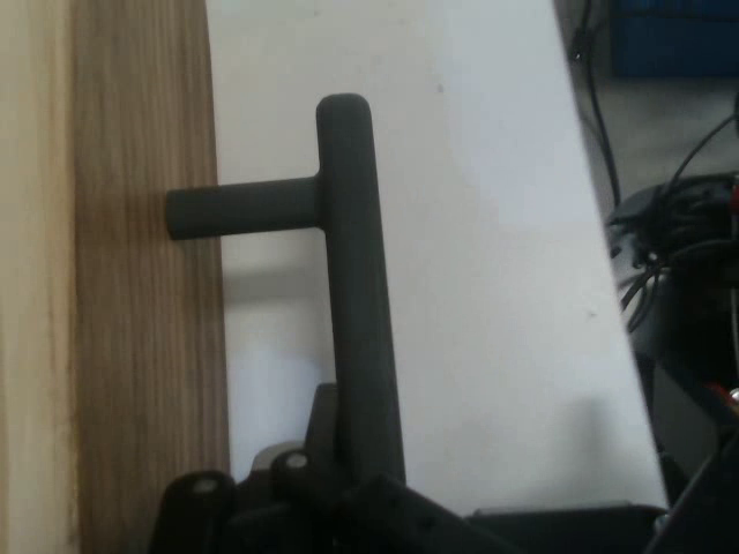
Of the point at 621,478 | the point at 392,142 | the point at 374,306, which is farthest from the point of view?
the point at 392,142

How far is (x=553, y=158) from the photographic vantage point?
0.25 m

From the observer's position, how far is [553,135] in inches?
9.81

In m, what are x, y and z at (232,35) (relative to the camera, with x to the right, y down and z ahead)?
(-0.052, -0.091, 0.265)

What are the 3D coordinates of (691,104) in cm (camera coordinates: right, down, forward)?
(37.4, -20.1, 82.2)

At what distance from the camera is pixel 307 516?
0.12 metres

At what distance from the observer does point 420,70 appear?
25.7cm

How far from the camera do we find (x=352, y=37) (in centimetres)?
26.2

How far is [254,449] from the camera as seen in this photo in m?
0.23

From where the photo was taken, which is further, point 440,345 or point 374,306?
point 440,345

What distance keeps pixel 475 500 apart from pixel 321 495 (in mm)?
124

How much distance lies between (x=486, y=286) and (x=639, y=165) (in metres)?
0.65

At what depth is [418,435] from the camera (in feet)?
0.76

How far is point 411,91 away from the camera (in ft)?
0.84

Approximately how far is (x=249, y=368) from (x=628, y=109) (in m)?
0.72

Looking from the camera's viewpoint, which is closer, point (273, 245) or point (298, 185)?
point (298, 185)

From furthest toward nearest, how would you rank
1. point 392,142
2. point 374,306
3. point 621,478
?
point 392,142 > point 621,478 > point 374,306

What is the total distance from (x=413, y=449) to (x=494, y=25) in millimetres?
155

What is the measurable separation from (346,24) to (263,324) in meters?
0.12

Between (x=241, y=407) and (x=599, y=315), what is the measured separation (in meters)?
0.12

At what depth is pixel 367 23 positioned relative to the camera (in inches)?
10.32

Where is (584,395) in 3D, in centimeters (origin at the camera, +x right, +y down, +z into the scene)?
(7.1, 3.9, 23.1)

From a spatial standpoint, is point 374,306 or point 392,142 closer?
point 374,306
